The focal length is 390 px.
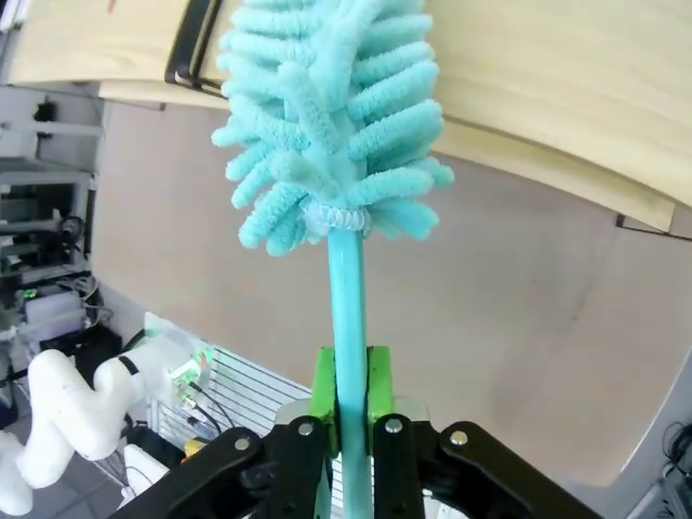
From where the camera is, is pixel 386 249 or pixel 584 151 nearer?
pixel 584 151

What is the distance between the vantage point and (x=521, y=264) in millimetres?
503

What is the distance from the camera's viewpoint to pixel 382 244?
0.567 m

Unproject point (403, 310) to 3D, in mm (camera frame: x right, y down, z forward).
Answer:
(85, 63, 573)

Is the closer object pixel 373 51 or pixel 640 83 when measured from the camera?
pixel 373 51

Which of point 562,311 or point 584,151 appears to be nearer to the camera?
point 584,151

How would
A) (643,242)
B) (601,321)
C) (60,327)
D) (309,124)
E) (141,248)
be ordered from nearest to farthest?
1. (309,124)
2. (643,242)
3. (601,321)
4. (141,248)
5. (60,327)

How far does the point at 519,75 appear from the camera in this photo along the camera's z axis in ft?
0.569

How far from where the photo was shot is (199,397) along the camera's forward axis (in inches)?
35.95

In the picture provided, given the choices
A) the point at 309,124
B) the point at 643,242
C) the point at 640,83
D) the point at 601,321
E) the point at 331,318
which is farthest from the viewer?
the point at 331,318

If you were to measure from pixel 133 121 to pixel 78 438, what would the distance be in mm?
649

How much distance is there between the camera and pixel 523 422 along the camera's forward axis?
0.534 metres

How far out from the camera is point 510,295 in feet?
1.691

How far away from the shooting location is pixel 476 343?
0.543 m

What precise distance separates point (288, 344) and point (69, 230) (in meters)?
2.070

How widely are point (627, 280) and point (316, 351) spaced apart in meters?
0.495

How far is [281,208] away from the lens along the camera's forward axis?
4.90 inches

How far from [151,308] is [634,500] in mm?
2072

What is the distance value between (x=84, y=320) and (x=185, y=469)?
2.742 m

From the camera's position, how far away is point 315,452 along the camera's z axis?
0.103 m

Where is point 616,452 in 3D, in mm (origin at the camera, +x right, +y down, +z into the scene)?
(445, 304, 485)

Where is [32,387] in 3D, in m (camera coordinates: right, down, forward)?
(-0.646, 0.246, 0.596)

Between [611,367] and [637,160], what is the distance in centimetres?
44.7
